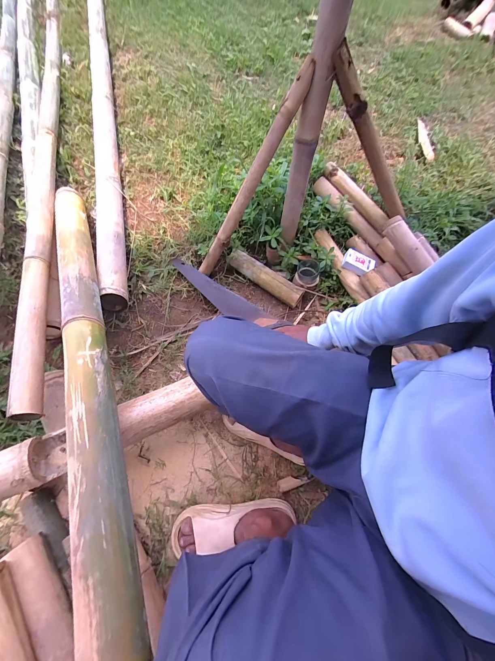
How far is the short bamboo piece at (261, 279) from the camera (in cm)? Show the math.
Edge pixels: (229, 255), (299, 300)
True span ~ 28.1 cm
Span in the image = sqrt((299 - 229)**2 + (300 - 255)**2) = 83 px
Focal length ~ 260 px
Distance = focal length * true span / span in the image = 260 * 28.1 / 83 = 88.0 cm
